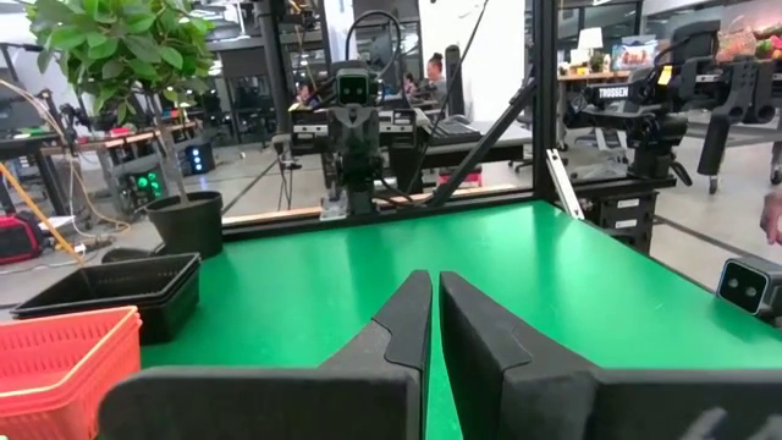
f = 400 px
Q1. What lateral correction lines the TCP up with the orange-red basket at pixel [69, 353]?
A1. Something like 322 millimetres left.

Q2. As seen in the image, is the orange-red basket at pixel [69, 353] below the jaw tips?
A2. Yes.

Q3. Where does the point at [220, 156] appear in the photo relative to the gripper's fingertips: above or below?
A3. The point at [220, 156] appears above the gripper's fingertips in the photo.

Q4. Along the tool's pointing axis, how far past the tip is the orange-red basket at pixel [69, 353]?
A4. It's 212 millimetres.

